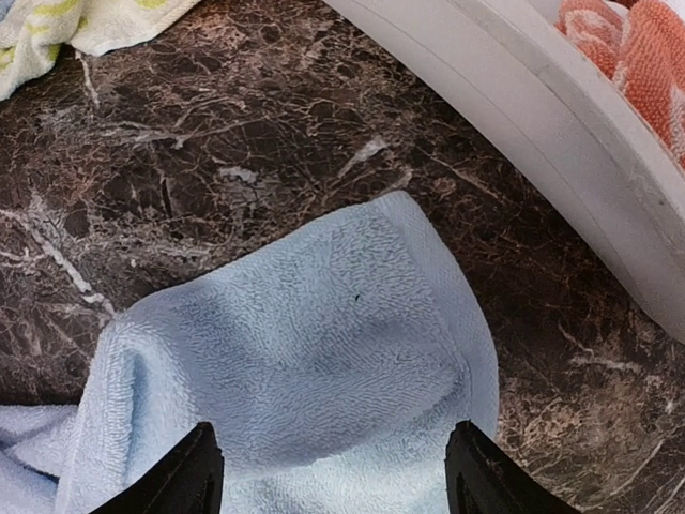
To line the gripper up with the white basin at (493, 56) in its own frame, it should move 37 mm to the right and 99 mm up.
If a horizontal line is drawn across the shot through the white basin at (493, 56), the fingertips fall below it.
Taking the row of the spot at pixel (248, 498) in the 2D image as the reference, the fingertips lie above it.
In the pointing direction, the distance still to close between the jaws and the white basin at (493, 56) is 21 mm.
